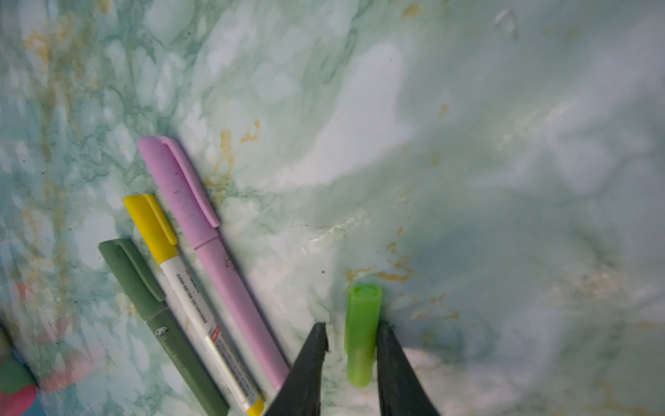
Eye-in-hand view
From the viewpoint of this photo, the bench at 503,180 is 68 mm away.
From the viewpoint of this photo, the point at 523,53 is 60 mm away.
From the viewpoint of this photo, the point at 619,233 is 61 mm away.
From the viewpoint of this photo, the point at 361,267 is 93 mm away.
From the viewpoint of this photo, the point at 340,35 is 77 mm away.
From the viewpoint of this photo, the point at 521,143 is 64 mm away.
